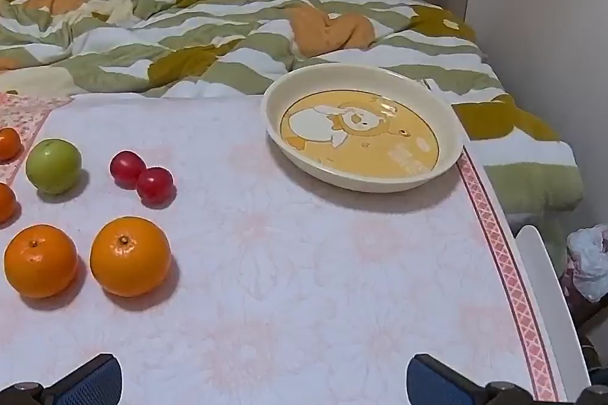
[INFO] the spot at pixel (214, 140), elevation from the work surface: 0 millimeters.
